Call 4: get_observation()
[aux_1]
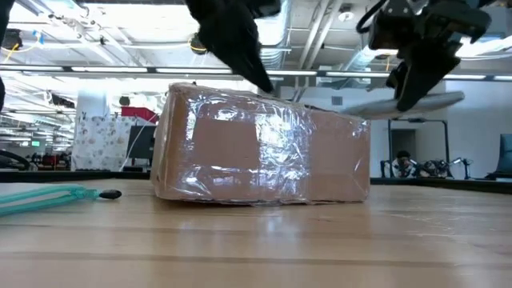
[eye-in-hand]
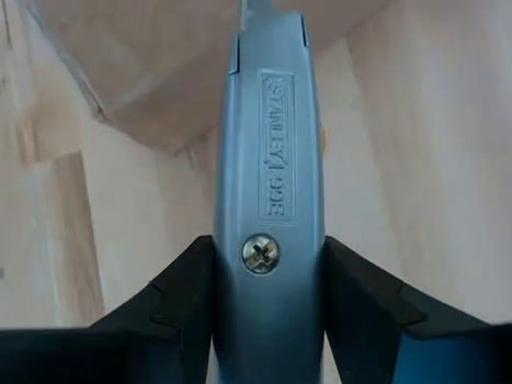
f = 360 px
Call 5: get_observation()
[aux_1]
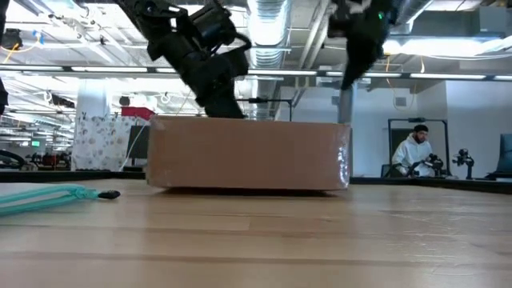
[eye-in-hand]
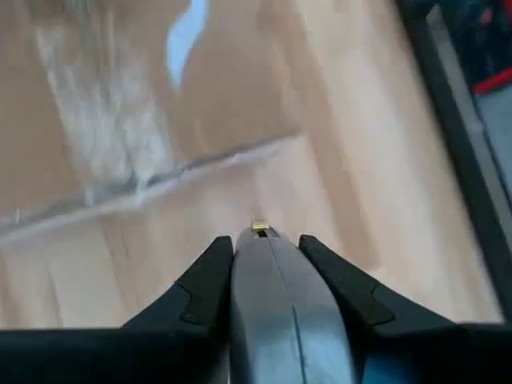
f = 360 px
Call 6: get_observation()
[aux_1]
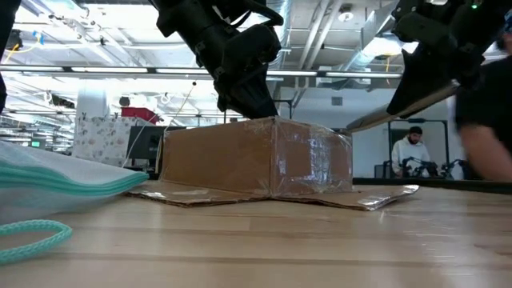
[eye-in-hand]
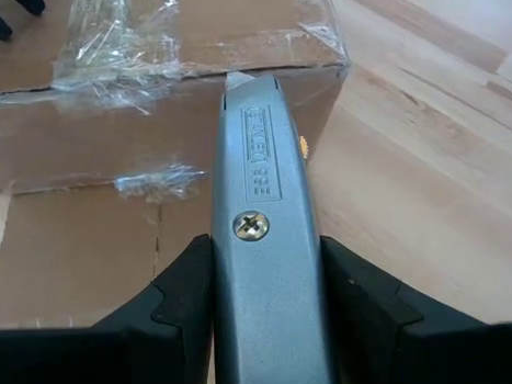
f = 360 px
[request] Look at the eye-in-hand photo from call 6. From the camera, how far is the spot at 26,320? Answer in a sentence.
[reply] The spot at 26,320 sits about 20.2 cm away.
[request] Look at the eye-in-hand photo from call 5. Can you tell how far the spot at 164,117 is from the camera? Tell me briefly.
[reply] Somewhere near 29.9 cm.
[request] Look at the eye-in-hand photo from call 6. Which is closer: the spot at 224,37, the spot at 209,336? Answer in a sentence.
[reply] The closer one is the spot at 209,336.
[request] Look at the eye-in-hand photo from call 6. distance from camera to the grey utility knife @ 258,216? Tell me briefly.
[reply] Looks like 9.3 cm.
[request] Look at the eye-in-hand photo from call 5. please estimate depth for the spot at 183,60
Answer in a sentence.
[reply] The depth is 30.9 cm.
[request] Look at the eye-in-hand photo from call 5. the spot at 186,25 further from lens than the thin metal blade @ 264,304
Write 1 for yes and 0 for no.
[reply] 1
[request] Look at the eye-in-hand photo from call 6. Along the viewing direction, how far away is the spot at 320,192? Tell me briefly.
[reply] Roughly 24.4 cm.
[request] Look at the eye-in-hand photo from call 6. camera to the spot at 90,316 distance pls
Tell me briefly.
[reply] Approximately 20.5 cm.
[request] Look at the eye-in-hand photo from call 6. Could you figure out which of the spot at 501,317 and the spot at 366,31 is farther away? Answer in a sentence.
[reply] The spot at 366,31 is farther.
